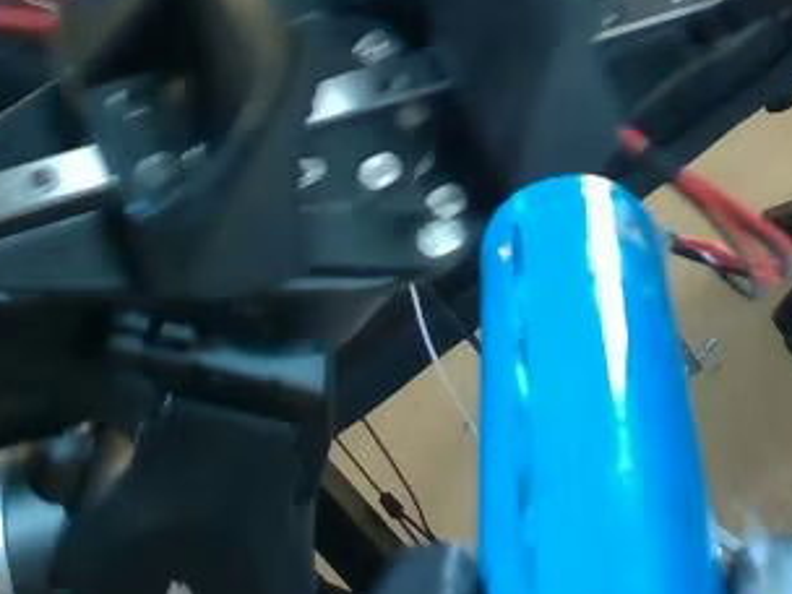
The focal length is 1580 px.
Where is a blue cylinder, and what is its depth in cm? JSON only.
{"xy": [597, 548], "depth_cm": 9.1}
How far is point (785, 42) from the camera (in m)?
1.11
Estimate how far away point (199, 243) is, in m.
0.24
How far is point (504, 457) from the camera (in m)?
0.10
